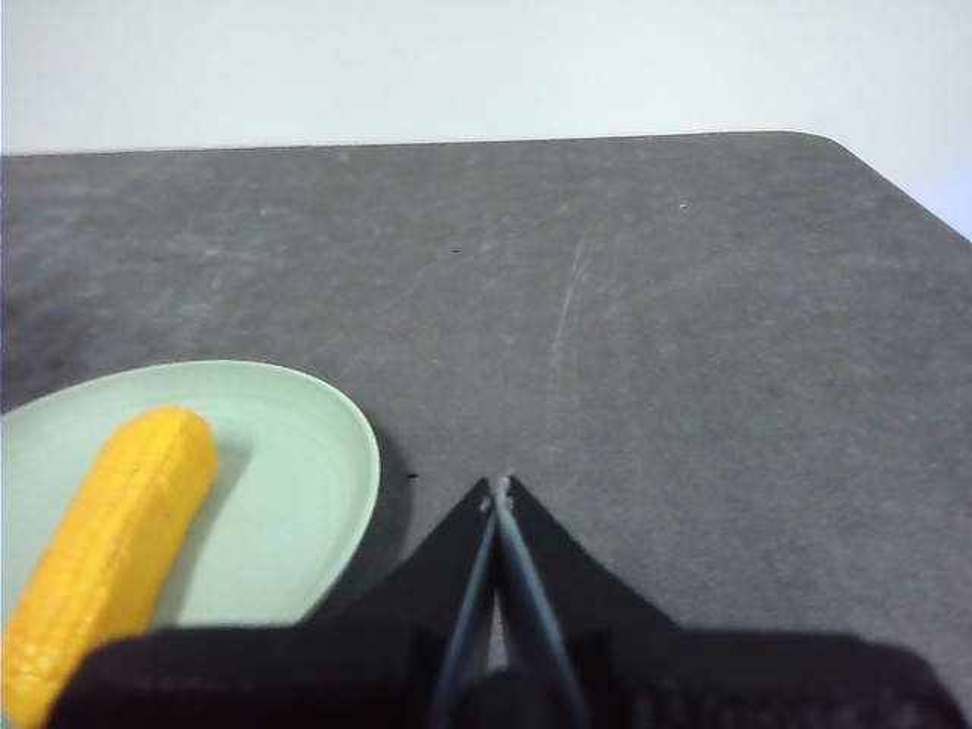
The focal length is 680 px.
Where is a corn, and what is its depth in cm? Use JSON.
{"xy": [114, 539], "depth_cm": 23.3}
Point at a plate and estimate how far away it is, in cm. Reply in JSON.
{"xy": [304, 471], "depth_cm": 30.9}
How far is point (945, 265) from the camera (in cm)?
46.1
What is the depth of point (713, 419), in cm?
33.6
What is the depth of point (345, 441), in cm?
30.8
